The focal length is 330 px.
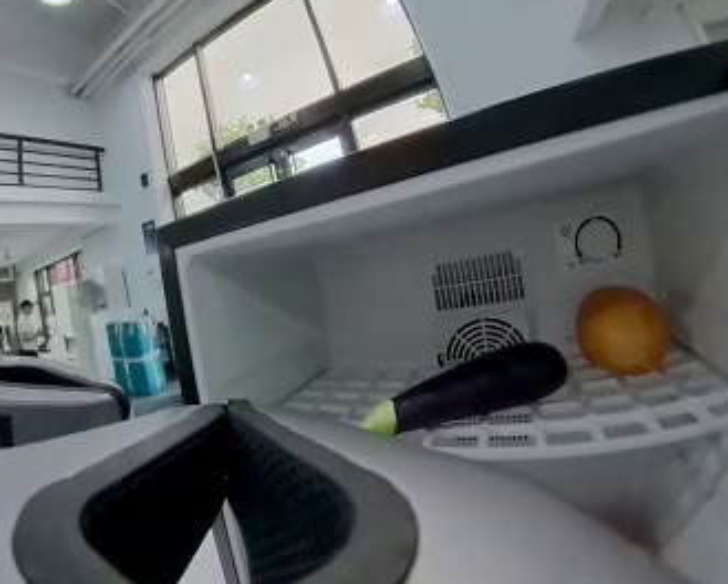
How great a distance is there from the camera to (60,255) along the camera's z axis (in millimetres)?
3976

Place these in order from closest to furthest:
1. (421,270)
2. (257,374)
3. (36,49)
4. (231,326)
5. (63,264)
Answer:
(231,326)
(257,374)
(421,270)
(36,49)
(63,264)

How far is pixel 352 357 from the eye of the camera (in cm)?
41.5

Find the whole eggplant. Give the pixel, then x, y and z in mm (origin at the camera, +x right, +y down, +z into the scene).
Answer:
(474,388), at (77, 66, 243)

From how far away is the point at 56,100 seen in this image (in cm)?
286.7

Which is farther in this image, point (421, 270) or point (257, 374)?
point (421, 270)

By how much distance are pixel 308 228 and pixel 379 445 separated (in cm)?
14.2

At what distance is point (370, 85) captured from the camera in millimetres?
2990

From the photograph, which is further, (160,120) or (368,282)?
(160,120)

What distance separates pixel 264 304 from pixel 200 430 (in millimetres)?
222

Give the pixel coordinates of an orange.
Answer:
(620, 326)

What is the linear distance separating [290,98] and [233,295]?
3660 millimetres

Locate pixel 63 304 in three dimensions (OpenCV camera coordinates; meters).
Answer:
(-4.297, 0.356, 3.600)

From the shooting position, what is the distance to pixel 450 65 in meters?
2.59

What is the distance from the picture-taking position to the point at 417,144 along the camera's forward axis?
15.8 cm

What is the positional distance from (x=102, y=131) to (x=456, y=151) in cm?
573.0

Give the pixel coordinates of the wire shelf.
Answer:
(625,416)

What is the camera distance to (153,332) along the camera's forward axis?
321.1cm

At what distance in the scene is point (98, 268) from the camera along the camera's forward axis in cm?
384.4

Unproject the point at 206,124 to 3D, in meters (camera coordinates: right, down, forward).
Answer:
(-1.854, -2.108, 3.524)
